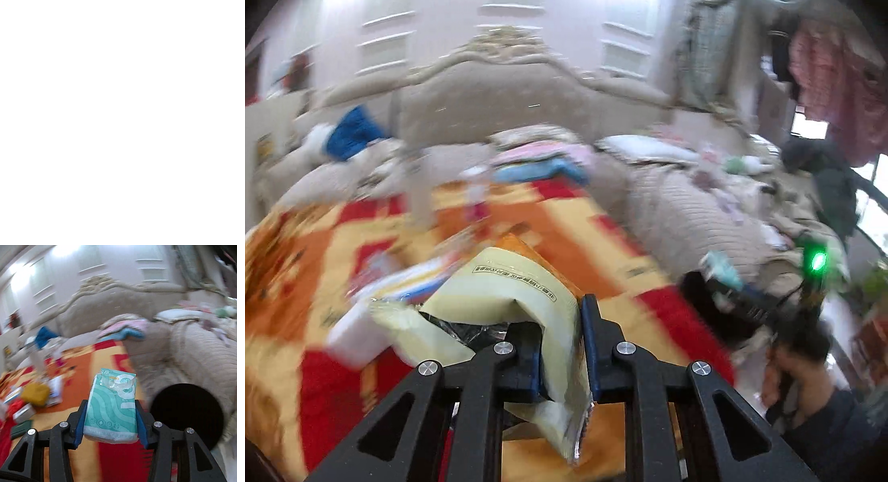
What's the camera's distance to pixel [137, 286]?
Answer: roughly 145.8 cm
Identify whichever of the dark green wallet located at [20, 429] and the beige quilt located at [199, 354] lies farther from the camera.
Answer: the beige quilt
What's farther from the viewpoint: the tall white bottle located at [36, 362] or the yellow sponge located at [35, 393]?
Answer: the tall white bottle
